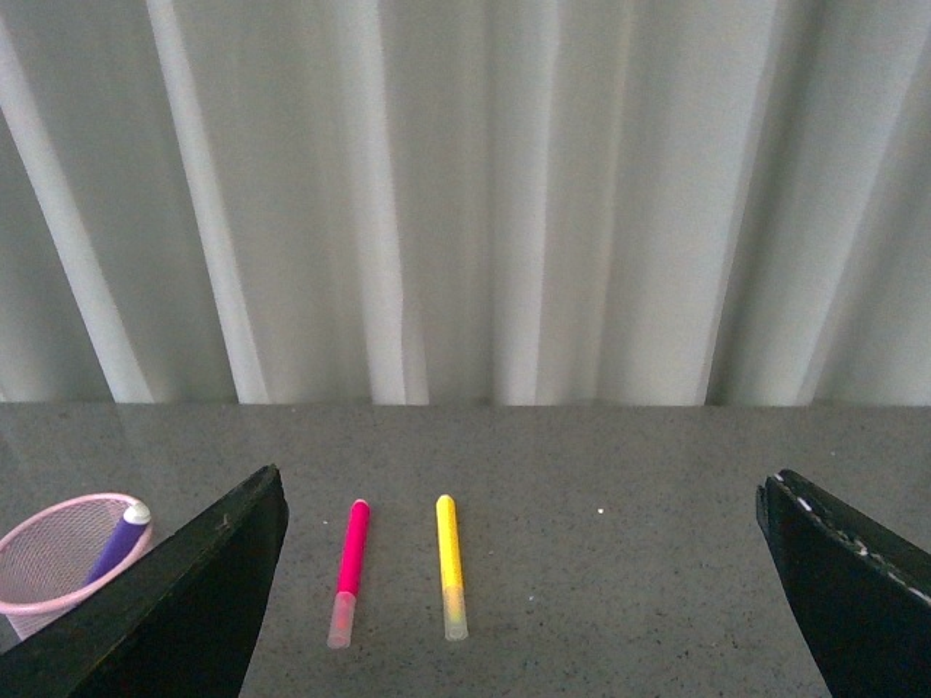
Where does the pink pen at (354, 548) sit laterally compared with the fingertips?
9.8 centimeters left.
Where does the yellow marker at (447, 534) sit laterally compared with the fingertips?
2.4 centimeters left.
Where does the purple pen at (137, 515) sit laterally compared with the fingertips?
21.2 centimeters left.
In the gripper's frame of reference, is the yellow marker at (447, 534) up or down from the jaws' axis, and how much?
29.4 centimeters down.
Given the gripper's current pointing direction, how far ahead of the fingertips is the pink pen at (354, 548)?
About 24.6 centimeters.
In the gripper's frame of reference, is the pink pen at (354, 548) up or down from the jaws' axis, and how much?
29.4 centimeters down.
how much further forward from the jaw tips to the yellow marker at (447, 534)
About 26.1 centimeters.
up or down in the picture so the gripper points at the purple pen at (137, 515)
Down.
